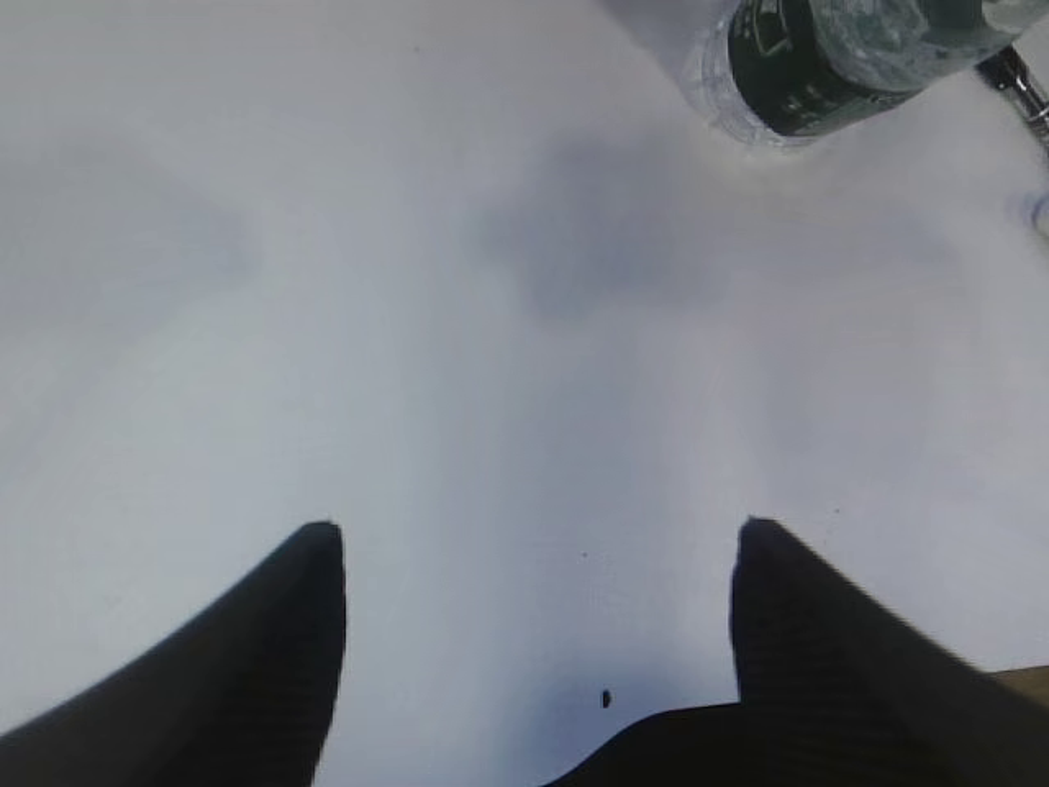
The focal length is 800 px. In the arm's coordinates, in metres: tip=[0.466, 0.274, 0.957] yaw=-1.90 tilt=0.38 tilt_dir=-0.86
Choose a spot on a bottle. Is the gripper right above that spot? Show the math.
Bottle: at (789, 72)
Going straight down, the gripper lands at: (434, 432)
Error right in the picture ≈ 0.108 m
Error up in the picture ≈ 0.121 m
Picture right, in the arm's axes = (cos(yaw), sin(yaw)) = (cos(-1.90), sin(-1.90)) = (-0.323, -0.946)
Picture up, in the arm's axes = (-sin(yaw), cos(yaw)) = (0.946, -0.323)
Move = error right × picture right + error up × picture up = 0.108 × (-0.323, -0.946) + 0.121 × (0.946, -0.323) = (0.080, -0.141) m
New position = tip + move = (0.466, 0.274) + (0.080, -0.141) = (0.546, 0.133) m
Distance to move = √(0.080² + (-0.141)²) = 0.162 m
Lined up (within 0.02 m)? 0.162 ≥ 0.02, so no
